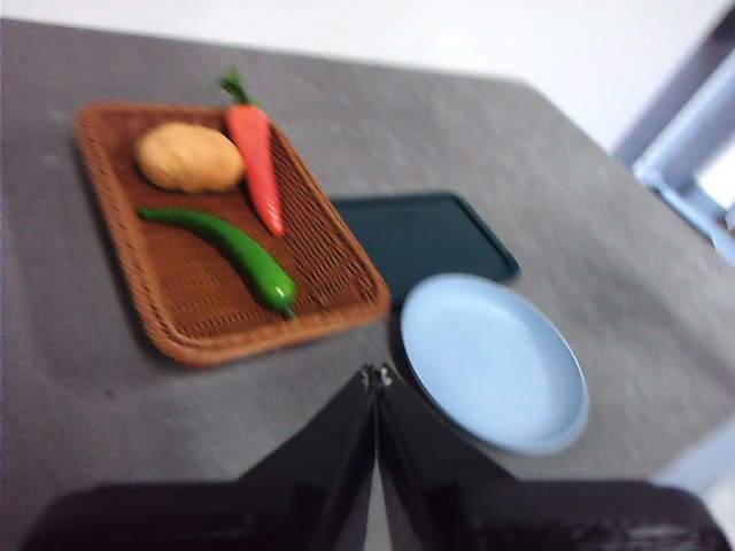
How far into the scene is the yellow-orange round fruit located at x=190, y=156, counting from the camera?
47.0 cm
How far is the surface at x=399, y=277 from where the picture was taken?
56.2 cm
Depth-wise, the surface at x=603, y=426 or the long green pepper located at x=230, y=245: which comes first?
the long green pepper located at x=230, y=245
